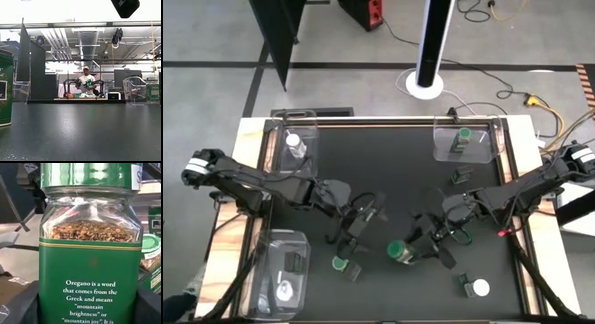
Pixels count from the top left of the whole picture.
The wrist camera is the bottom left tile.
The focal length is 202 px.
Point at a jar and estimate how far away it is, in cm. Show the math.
Location: (90, 258)
Edge pixels: (39, 259), (140, 259)
Apparent size = 140 - 39 = 101 px
True size ~ 4.1 cm
Depth = focal length * true size / apparent size = 202 * 4.1 / 101 = 8.2 cm
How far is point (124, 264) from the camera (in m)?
0.079
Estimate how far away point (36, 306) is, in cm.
8.4
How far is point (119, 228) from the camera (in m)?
0.077
